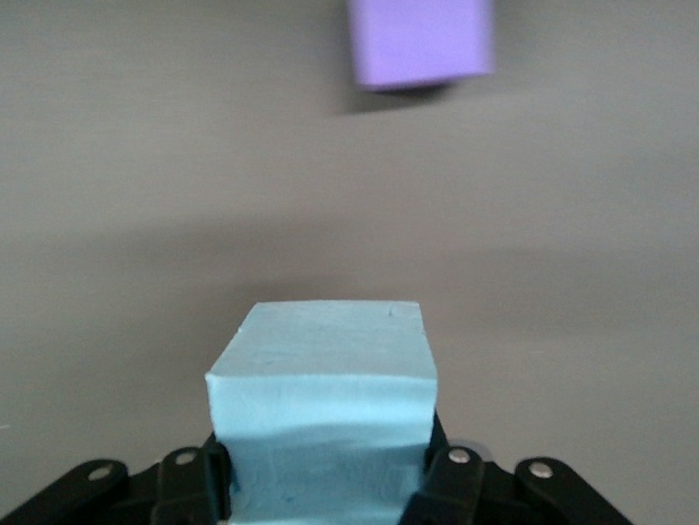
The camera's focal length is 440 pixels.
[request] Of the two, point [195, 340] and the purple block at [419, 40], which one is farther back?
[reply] Point [195, 340]
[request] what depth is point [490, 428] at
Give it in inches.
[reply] About 14.1 inches
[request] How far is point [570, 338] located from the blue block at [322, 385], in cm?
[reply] About 28.5 centimeters
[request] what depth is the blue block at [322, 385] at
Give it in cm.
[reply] About 11.0 centimeters
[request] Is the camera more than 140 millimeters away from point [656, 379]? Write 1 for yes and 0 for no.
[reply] 1
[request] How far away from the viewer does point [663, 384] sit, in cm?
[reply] About 34.4 centimeters
